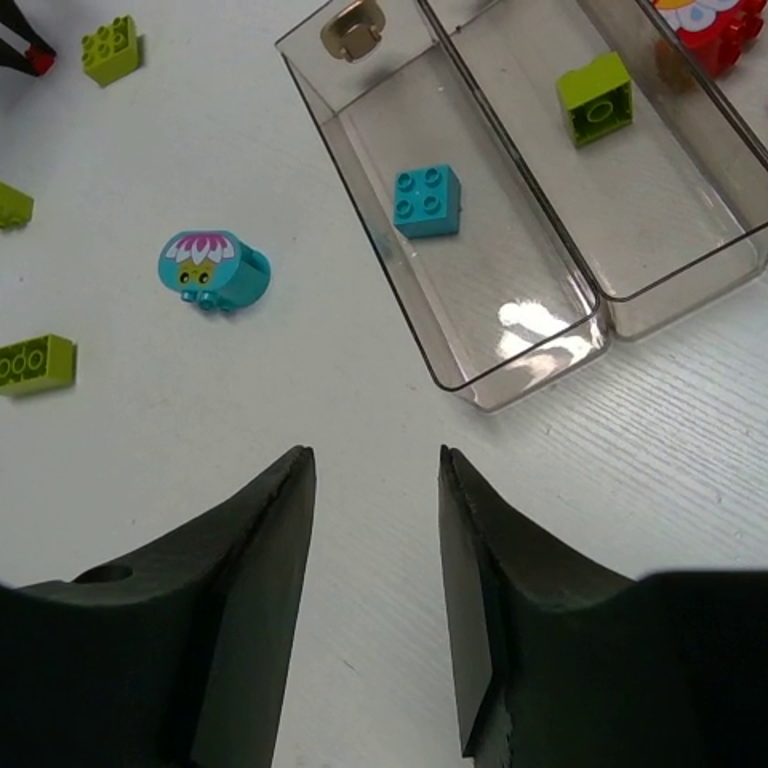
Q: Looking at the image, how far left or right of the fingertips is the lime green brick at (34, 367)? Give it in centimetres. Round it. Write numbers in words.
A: left: twenty-five centimetres
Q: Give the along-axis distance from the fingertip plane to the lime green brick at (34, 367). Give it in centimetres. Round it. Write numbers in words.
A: twenty-one centimetres
